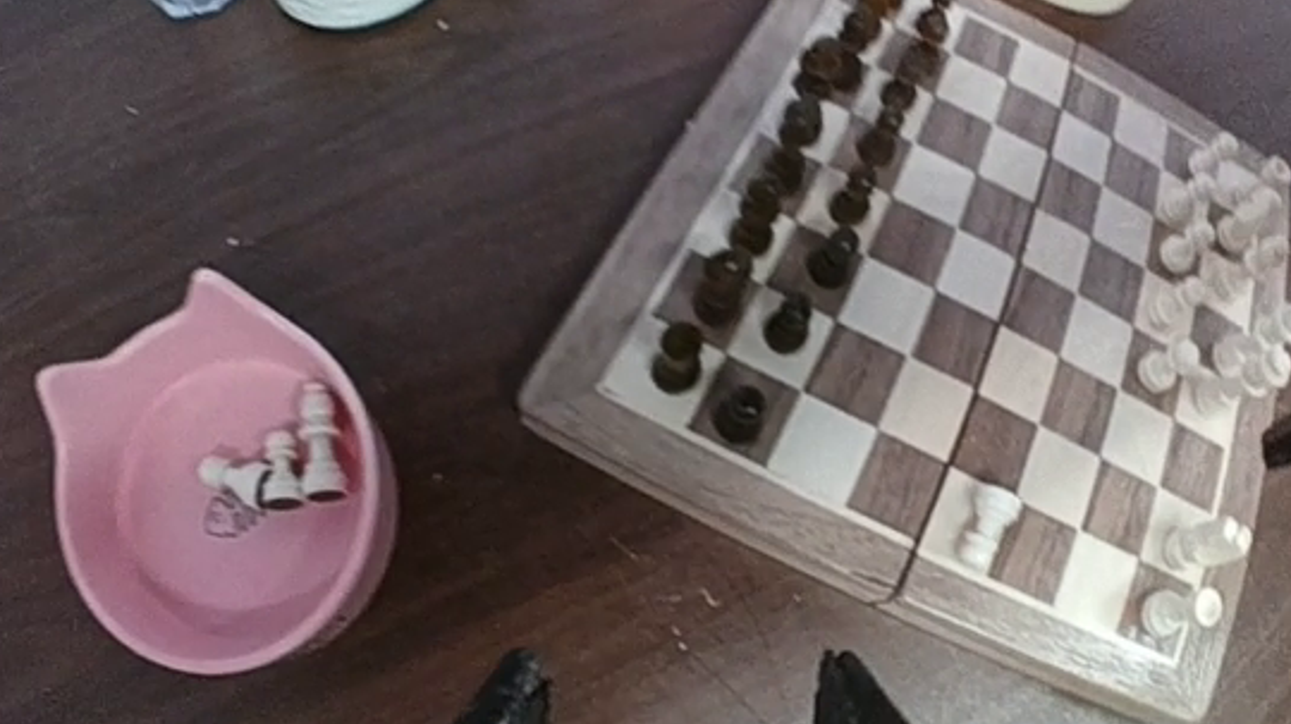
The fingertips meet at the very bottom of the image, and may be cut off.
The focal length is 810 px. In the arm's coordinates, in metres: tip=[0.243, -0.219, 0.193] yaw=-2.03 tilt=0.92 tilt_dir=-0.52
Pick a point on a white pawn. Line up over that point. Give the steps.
White pawn: pixel (326, 486)
Spot straight below the gripper: (640, 675)
Offset right in the image ≈ -0.109 m
Offset up in the image ≈ 0.055 m
Image right, in the arm's axes = (cos(yaw), sin(yaw)) = (cos(-2.03), sin(-2.03)) = (-0.443, -0.896)
Image up, in the arm's axes = (-sin(yaw), cos(yaw)) = (0.896, -0.443)
Move = offset right * image right + offset up * image up = -0.109 * (-0.443, -0.896) + 0.055 * (0.896, -0.443) = (0.098, 0.073) m
New position = tip + move = (0.243, -0.219) + (0.098, 0.073) = (0.341, -0.146) m
Distance to move = sqrt(0.098^2 + 0.073^2) = 0.122 m
Lined up before the move (within 0.02 m)? 0.122 >= 0.02, so no
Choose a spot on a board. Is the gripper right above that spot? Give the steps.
Board: pixel (979, 345)
Spot straight below the gripper: (640, 675)
Offset right in the image ≈ 0.123 m
Offset up in the image ≈ 0.116 m
Image right, in the arm's axes = (cos(yaw), sin(yaw)) = (cos(-2.03), sin(-2.03)) = (-0.443, -0.896)
Image up, in the arm's axes = (-sin(yaw), cos(yaw)) = (0.896, -0.443)
Move = offset right * image right + offset up * image up = 0.123 * (-0.443, -0.896) + 0.116 * (0.896, -0.443) = (0.049, -0.162) m
New position = tip + move = (0.243, -0.219) + (0.049, -0.162) = (0.292, -0.381) m
Distance to move = sqrt(0.049^2 + (-0.162)^2) = 0.169 m
Lined up (within 0.02 m)? 0.169 >= 0.02, so no
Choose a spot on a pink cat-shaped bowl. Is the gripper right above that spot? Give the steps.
Pink cat-shaped bowl: pixel (209, 584)
Spot straight below the gripper: (640, 675)
Offset right in the image ≈ -0.157 m
Offset up in the image ≈ 0.016 m
Image right, in the arm's axes = (cos(yaw), sin(yaw)) = (cos(-2.03), sin(-2.03)) = (-0.443, -0.896)
Image up, in the arm's axes = (-sin(yaw), cos(yaw)) = (0.896, -0.443)
Move = offset right * image right + offset up * image up = -0.157 * (-0.443, -0.896) + 0.016 * (0.896, -0.443) = (0.084, 0.134) m
New position = tip + move = (0.243, -0.219) + (0.084, 0.134) = (0.327, -0.085) m
Distance to move = sqrt(0.084^2 + 0.134^2) = 0.158 m
Lined up (within 0.02 m)? 0.158 >= 0.02, so no
